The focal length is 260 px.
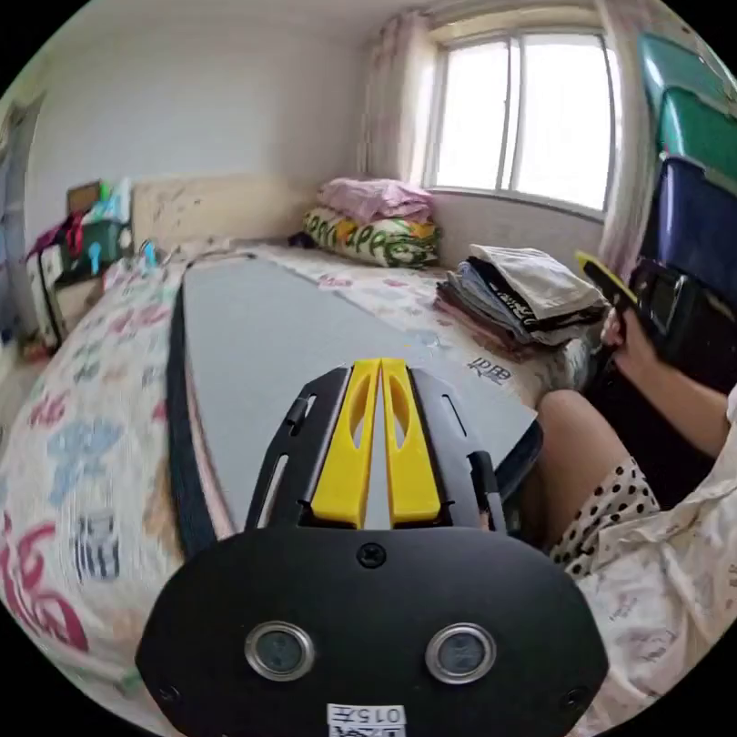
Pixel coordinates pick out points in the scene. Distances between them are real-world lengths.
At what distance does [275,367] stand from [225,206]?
252.4 centimetres

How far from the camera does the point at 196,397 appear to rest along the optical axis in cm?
41.8

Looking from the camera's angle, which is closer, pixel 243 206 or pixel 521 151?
pixel 521 151

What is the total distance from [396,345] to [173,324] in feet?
2.349

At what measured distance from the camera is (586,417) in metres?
0.456

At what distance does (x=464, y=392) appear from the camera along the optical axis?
516 millimetres

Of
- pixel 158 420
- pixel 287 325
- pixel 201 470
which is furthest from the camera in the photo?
pixel 287 325

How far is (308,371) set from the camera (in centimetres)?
52.5

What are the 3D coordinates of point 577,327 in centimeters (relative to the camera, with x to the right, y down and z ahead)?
(70.2, -13.2, 67.8)

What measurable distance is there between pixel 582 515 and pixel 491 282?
78.1cm

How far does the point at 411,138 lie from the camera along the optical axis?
1.787 m

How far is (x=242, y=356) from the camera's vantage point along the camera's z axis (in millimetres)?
546

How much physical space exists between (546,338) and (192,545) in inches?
38.48

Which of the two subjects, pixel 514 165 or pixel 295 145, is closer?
pixel 514 165

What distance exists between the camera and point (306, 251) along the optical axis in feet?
6.979

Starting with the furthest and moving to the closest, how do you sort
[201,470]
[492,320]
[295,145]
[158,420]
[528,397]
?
[295,145], [492,320], [528,397], [158,420], [201,470]

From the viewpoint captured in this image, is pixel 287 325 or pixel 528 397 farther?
pixel 287 325

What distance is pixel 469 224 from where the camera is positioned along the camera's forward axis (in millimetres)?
1753

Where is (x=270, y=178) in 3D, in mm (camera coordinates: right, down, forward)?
(-1054, -1978, 2124)

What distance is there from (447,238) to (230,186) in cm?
219.6

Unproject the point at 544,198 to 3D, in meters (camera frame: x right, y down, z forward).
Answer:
(1.300, -1.242, 1.349)

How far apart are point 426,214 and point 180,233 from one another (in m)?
2.337

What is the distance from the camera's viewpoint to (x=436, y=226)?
1.965 metres
